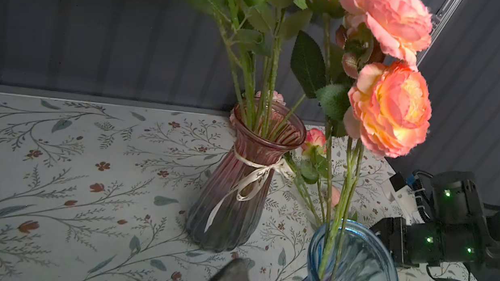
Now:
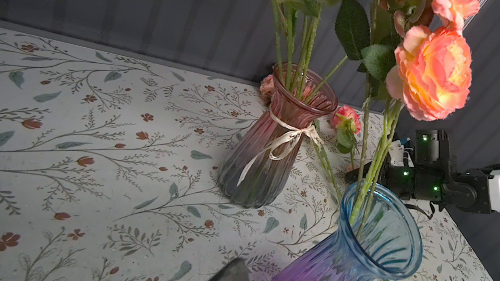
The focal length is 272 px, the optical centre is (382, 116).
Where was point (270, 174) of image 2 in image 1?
[241, 214]
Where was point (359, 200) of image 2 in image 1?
[330, 242]
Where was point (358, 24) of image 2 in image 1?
[313, 61]
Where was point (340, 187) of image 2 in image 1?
[321, 213]
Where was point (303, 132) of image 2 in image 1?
[272, 168]
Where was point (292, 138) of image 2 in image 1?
[260, 176]
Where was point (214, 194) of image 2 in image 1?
[181, 242]
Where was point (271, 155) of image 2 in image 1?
[239, 196]
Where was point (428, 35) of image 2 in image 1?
[382, 73]
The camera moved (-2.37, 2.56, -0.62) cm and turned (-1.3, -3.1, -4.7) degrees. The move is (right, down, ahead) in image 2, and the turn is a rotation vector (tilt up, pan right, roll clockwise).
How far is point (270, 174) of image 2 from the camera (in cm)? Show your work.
In image 1: (241, 214)
Lens distortion: small, but non-square pixels can throw off triangulation
Estimated depth ≈ 41.0 cm
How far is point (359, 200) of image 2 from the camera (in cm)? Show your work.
In image 1: (330, 242)
Lens distortion: small, but non-square pixels can throw off triangulation
Estimated depth ≈ 28.5 cm
